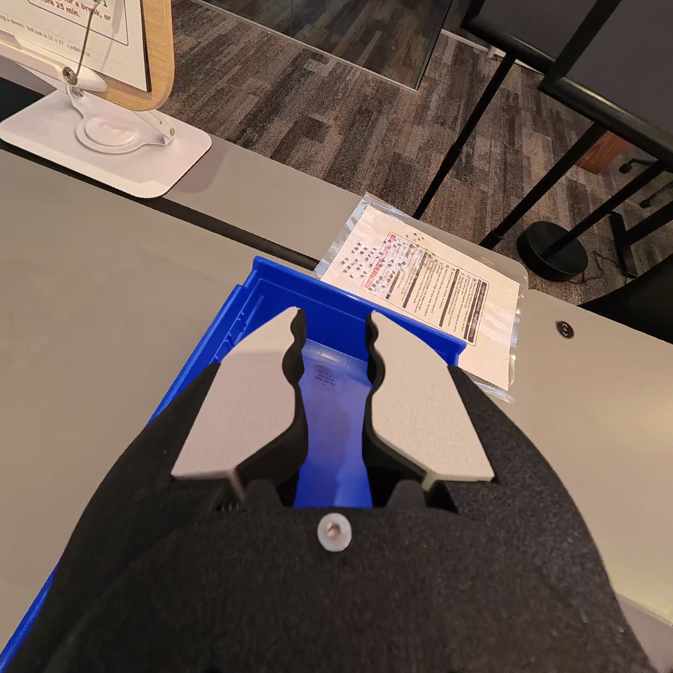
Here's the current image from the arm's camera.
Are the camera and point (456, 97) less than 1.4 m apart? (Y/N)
N.
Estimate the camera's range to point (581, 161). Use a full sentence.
From the viewpoint of this photo, point (581, 161) is 2.103 m away.
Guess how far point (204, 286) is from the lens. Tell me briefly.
The camera depth at point (204, 286) is 0.343 m.
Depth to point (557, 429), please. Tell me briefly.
The photo places point (557, 429) at a depth of 0.383 m.
